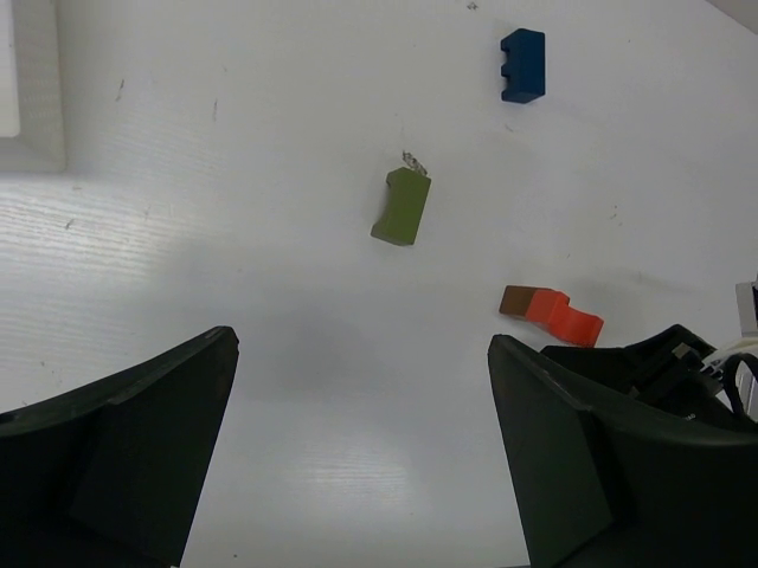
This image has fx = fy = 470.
Q: Would the notched blue block at (x=522, y=46) have to move rightward in the picture to reach its centre?
A: no
Q: What sign is the notched blue block at (x=522, y=46)'s horizontal offset from centre if rightward counts as positive, negative or positive?
A: positive
